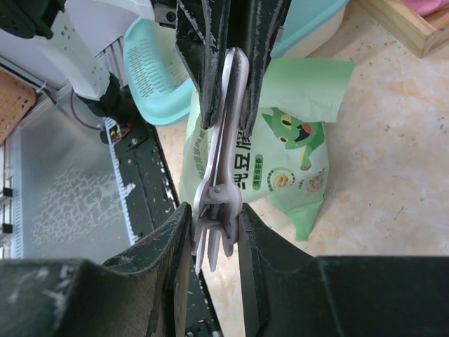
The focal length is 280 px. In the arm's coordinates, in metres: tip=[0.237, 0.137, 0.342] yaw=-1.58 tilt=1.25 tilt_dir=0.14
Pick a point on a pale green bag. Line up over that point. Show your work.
Pale green bag: at (281, 165)
Going straight down, the gripper lands at: (217, 208)
Offset right in the image ≈ -0.001 m
Offset up in the image ≈ 0.098 m
Image right, in the arm's axes = (cos(yaw), sin(yaw)) = (cos(-1.58), sin(-1.58)) = (-0.009, -1.000)
Image up, in the arm's axes = (-sin(yaw), cos(yaw)) = (1.000, -0.009)
Move = offset right × image right + offset up × image up = -0.001 × (-0.009, -1.000) + 0.098 × (1.000, -0.009) = (0.098, 0.000) m
Target = tip + move = (0.237, 0.137) + (0.098, 0.000) = (0.335, 0.137) m
Length of the move = √(0.098² + 0.000²) = 0.098 m
Lined up already (within 0.02 m)? 0.098 ≥ 0.02, so no
